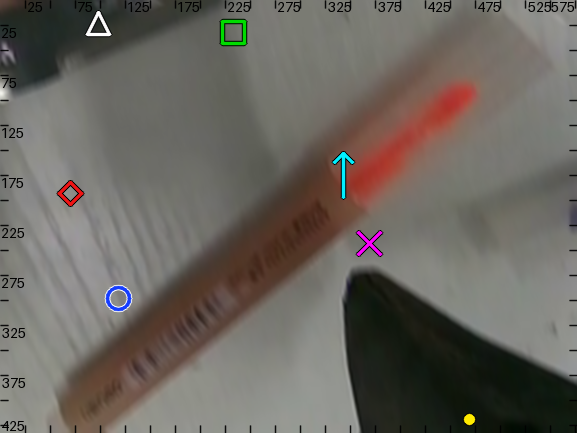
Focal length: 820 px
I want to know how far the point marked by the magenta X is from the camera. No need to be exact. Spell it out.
sixteen centimetres
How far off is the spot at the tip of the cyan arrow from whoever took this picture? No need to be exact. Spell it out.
fifteen centimetres
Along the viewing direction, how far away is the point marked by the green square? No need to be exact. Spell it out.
fourteen centimetres
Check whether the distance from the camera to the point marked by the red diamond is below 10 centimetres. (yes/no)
no
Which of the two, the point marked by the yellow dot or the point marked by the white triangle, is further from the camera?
the point marked by the white triangle
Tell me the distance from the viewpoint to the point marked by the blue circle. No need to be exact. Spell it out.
sixteen centimetres
